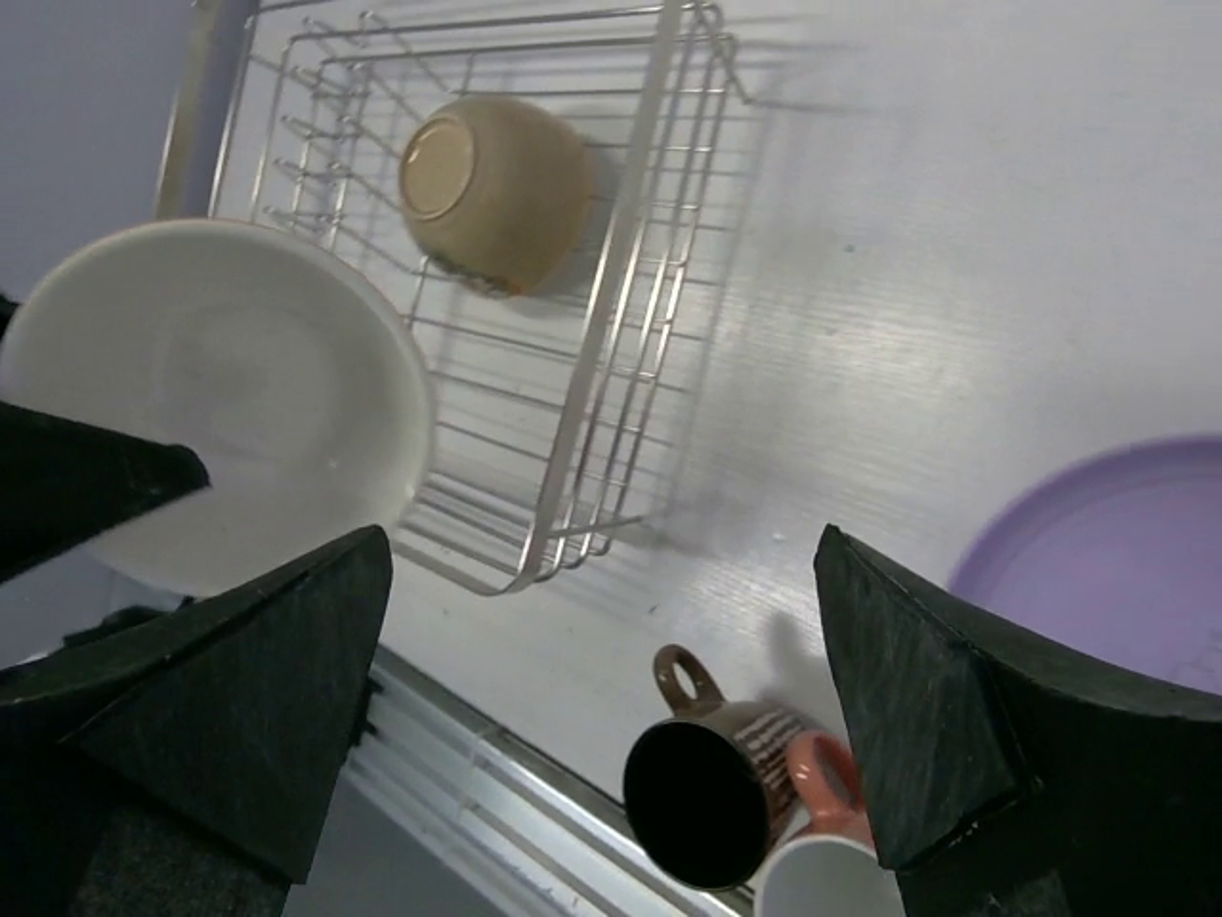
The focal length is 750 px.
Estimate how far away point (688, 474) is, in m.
0.41
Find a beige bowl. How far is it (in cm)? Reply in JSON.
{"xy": [493, 172], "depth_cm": 38.6}
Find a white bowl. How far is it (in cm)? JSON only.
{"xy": [222, 339], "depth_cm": 22.7}
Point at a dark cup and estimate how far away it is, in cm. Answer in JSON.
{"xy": [711, 797], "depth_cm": 33.0}
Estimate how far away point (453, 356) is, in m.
0.51
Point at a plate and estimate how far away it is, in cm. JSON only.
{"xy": [1100, 562], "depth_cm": 30.0}
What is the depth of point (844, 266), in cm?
36.7
